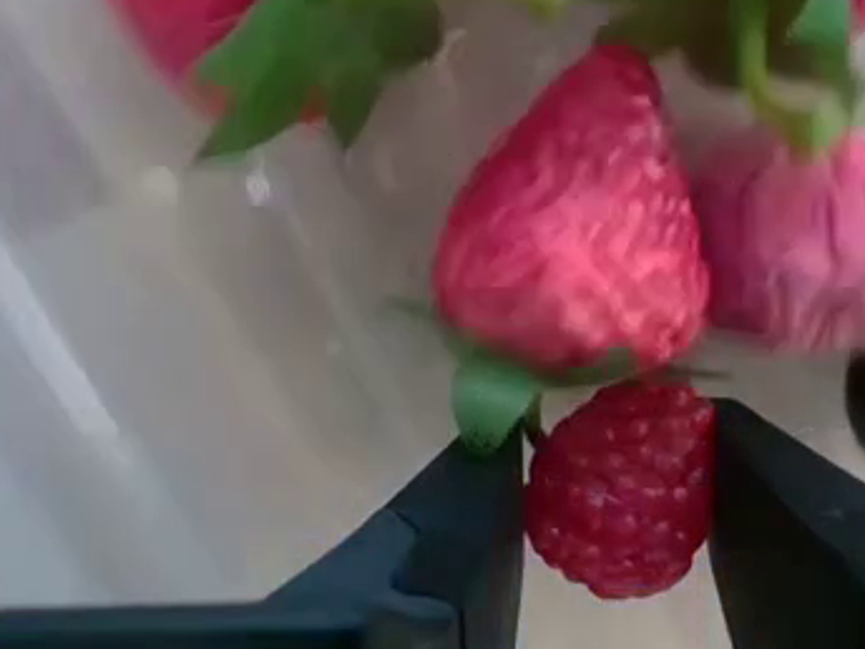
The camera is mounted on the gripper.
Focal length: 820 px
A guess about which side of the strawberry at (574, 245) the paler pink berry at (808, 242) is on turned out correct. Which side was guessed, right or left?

right

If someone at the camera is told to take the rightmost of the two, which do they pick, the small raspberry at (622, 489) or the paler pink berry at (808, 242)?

the paler pink berry

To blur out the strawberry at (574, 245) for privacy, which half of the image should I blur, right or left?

right

